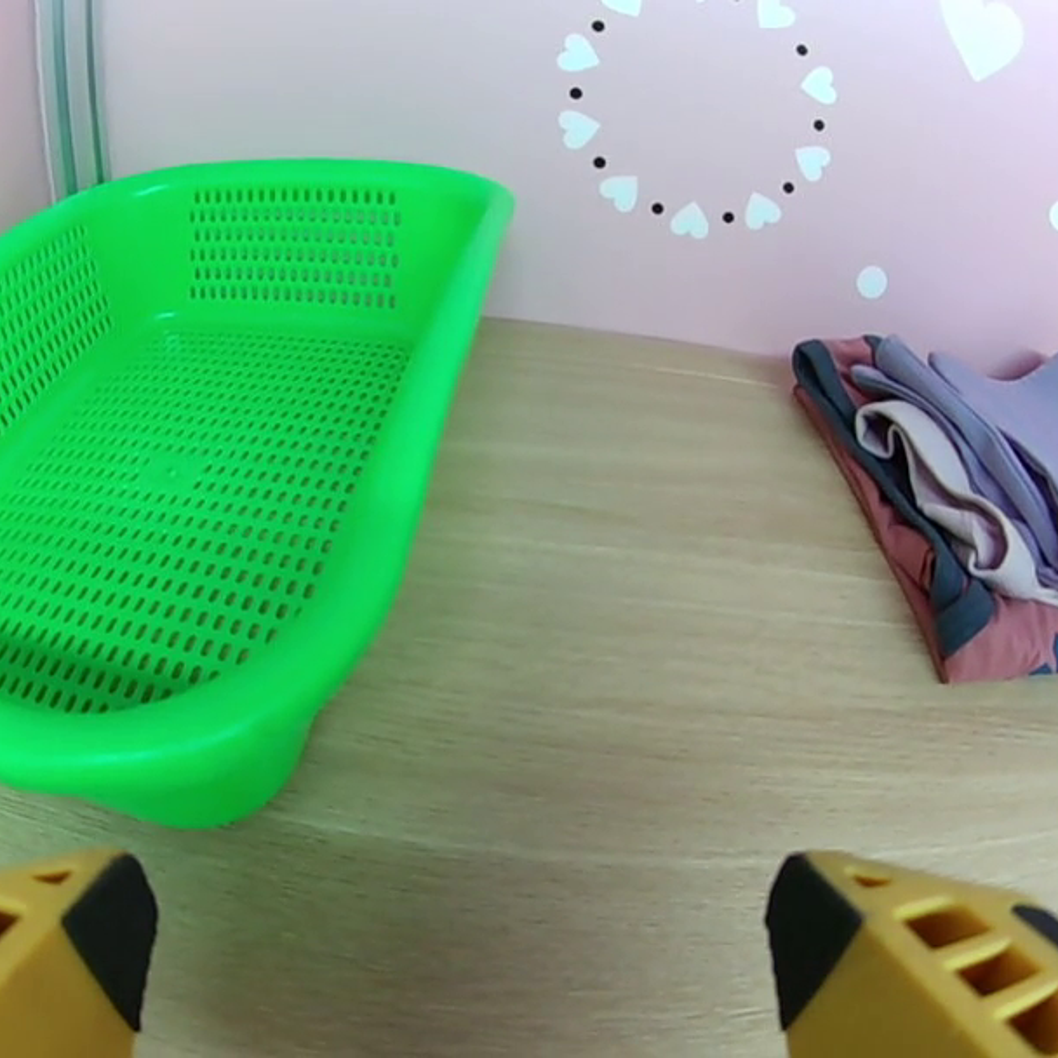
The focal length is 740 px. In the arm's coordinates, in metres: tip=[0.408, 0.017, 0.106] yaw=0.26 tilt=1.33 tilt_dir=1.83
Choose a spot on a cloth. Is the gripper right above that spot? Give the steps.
Cloth: pixel (890, 427)
Going straight down, the gripper lands at: (446, 1025)
Error right in the picture ≈ 0.218 m
Error up in the picture ≈ 0.238 m
Picture right, in the arm's axes = (cos(yaw), sin(yaw)) = (cos(0.26), sin(0.26)) = (0.966, 0.257)
Picture up, in the arm's axes = (-sin(yaw), cos(yaw)) = (-0.257, 0.966)
Move = error right × picture right + error up × picture up = 0.218 × (0.966, 0.257) + 0.238 × (-0.257, 0.966) = (0.149, 0.286) m
Goal = tip + move = (0.408, 0.017) + (0.149, 0.286) = (0.557, 0.303) m
Length of the move = √(0.149² + 0.286²) = 0.322 m
Lined up (within 0.02 m)? 0.322 ≥ 0.02, so no
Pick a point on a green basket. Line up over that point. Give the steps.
Green basket: pixel (84, 526)
Going straight down, the gripper lands at: (446, 1025)
Error right in the picture ≈ -0.152 m
Error up in the picture ≈ 0.176 m
Picture right, in the arm's axes = (cos(yaw), sin(yaw)) = (cos(0.26), sin(0.26)) = (0.966, 0.257)
Picture up, in the arm's axes = (-sin(yaw), cos(yaw)) = (-0.257, 0.966)
Move = error right × picture right + error up × picture up = -0.152 × (0.966, 0.257) + 0.176 × (-0.257, 0.966) = (-0.192, 0.131) m
Goal = tip + move = (0.408, 0.017) + (-0.192, 0.131) = (0.216, 0.148) m
Length of the move = √((-0.192)² + 0.131²) = 0.232 m
Lined up to begin with (within 0.02 m)? 0.232 ≥ 0.02, so no
